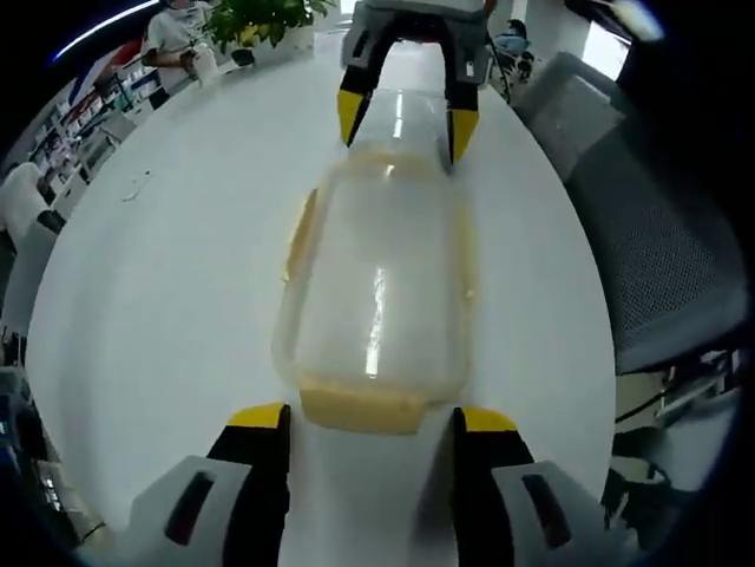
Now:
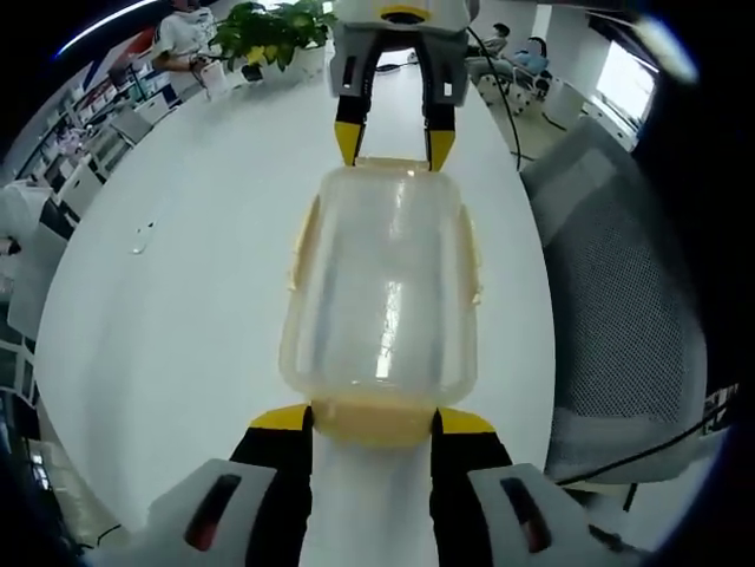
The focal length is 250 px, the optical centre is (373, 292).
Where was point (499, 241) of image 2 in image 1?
[504, 143]
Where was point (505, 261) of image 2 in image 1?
[514, 156]
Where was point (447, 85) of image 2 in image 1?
moved
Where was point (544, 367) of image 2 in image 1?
[581, 245]
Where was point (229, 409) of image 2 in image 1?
[215, 308]
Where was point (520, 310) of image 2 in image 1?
[541, 192]
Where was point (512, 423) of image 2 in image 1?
[570, 298]
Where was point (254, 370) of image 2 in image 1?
[251, 254]
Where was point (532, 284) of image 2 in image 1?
[545, 176]
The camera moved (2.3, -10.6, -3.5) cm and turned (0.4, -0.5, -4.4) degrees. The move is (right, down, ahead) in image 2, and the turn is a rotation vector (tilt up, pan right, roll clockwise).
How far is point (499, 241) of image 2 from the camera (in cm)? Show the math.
Match in image 1: (504, 143)
Lens distortion: too large to triangulate
Depth ≈ 26.8 cm
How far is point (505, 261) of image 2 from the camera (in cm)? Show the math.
Match in image 1: (514, 156)
Lens distortion: too large to triangulate
Depth ≈ 25.7 cm
